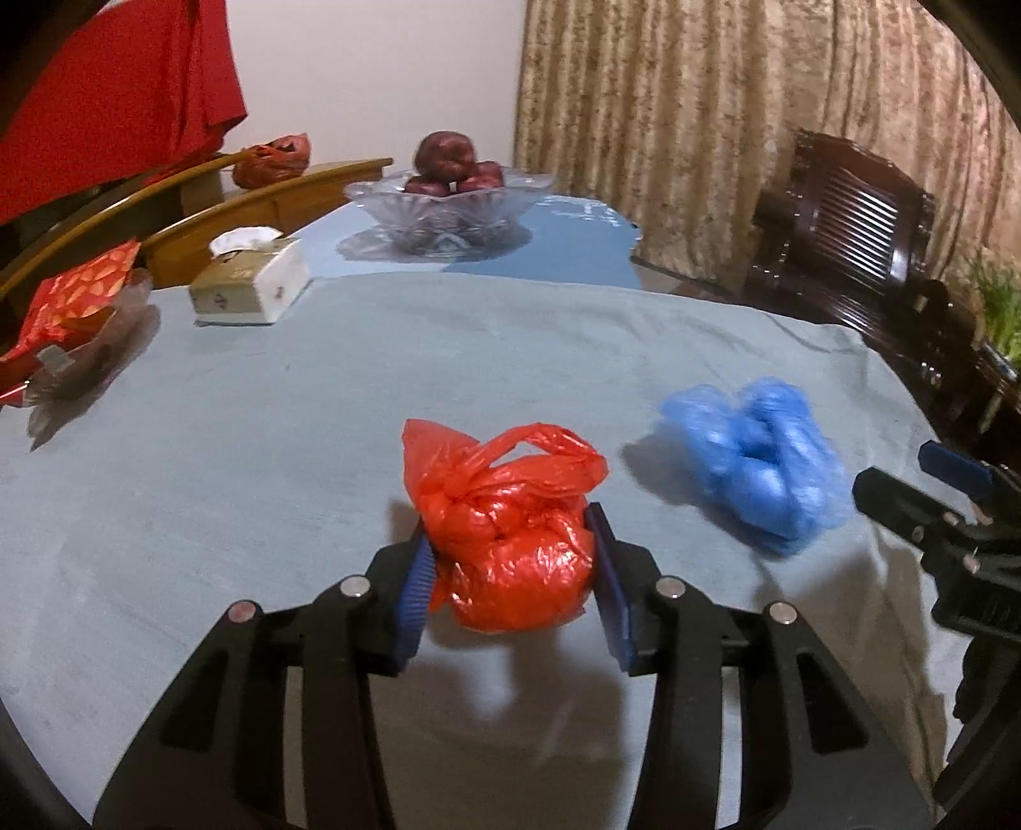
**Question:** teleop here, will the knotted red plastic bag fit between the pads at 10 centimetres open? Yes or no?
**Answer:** Yes

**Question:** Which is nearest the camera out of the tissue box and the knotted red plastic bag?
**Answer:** knotted red plastic bag

